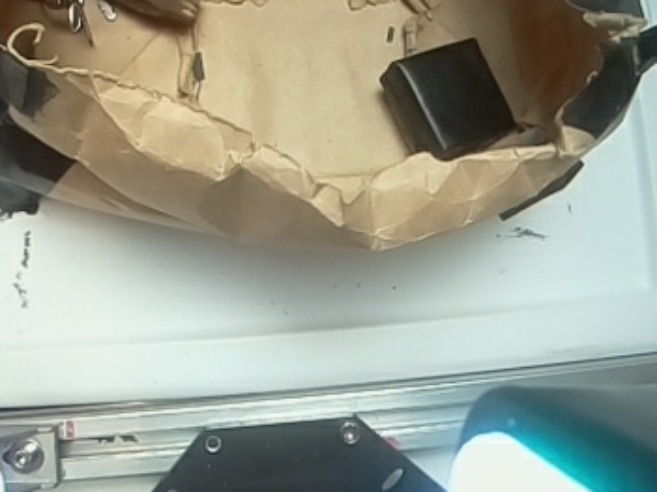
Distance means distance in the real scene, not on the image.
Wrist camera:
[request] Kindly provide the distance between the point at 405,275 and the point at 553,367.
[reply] Roughly 8.4 cm in a straight line.
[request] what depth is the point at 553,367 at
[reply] I'd say 31.7 cm.
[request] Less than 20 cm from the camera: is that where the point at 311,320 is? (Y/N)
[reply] N
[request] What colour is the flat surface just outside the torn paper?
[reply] White
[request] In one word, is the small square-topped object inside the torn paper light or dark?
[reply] Dark
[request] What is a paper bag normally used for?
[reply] It is normally used for holding and carrying things.
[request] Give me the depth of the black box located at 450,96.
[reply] Roughly 28.3 cm.
